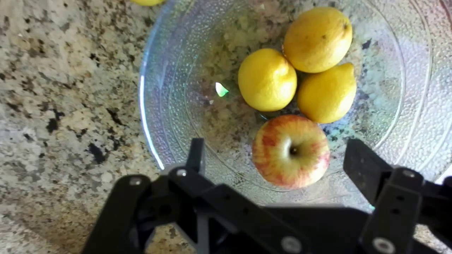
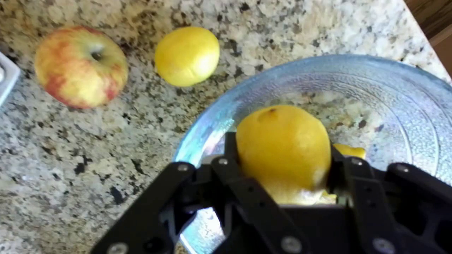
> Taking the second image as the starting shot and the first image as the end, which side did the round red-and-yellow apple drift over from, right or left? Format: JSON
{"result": "left"}
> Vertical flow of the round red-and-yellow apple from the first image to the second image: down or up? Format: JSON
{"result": "up"}
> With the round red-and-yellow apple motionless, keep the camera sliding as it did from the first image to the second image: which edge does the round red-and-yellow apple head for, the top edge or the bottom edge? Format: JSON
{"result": "the top edge"}
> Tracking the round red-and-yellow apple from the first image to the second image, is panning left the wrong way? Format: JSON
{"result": "no"}
